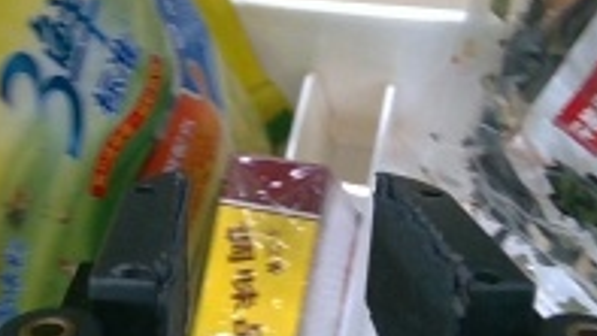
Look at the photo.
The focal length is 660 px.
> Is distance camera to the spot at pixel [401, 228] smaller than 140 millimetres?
yep
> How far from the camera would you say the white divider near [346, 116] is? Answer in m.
Depth: 0.249 metres.
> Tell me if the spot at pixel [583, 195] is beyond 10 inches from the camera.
nope
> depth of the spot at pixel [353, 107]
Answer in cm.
I'd say 24.2 centimetres.
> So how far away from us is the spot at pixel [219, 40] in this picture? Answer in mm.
The depth is 201 millimetres.
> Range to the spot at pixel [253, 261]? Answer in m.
It's roughly 0.141 metres from the lens.
